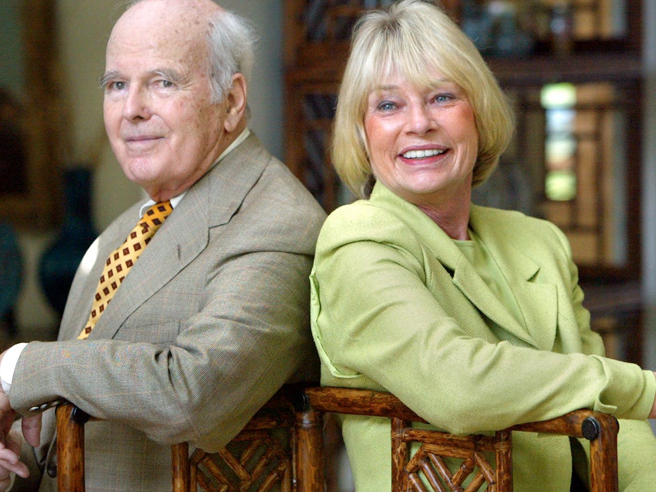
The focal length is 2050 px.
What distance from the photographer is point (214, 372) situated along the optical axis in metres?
3.11

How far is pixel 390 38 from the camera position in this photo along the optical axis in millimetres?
3467

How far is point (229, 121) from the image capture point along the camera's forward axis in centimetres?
391

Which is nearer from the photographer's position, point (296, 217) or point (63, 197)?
point (296, 217)

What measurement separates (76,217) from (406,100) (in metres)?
4.46

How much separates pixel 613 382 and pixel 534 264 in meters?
0.92

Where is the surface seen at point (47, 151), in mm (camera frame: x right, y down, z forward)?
(-1150, -388, 8390)

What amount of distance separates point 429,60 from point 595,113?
5415mm

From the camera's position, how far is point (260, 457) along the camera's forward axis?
357 centimetres

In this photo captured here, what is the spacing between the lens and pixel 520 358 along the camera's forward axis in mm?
2885

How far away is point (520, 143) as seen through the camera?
29.3 ft

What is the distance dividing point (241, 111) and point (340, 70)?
3.69 meters

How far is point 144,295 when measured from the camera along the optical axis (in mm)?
3544

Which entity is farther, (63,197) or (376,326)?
(63,197)

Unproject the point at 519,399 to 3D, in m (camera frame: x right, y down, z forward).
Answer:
(0.27, 0.21, 2.83)

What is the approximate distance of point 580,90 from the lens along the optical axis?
33.0 feet

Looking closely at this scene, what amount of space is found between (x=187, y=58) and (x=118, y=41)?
0.15 meters

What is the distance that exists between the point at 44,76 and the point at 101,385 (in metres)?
5.44

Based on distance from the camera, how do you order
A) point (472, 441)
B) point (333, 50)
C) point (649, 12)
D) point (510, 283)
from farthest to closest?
1. point (649, 12)
2. point (333, 50)
3. point (510, 283)
4. point (472, 441)

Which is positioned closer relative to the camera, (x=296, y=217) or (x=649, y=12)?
(x=296, y=217)

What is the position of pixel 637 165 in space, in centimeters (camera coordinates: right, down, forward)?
(129, -34, 854)

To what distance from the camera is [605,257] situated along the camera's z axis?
8937mm

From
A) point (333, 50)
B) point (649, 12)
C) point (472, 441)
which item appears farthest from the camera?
point (649, 12)
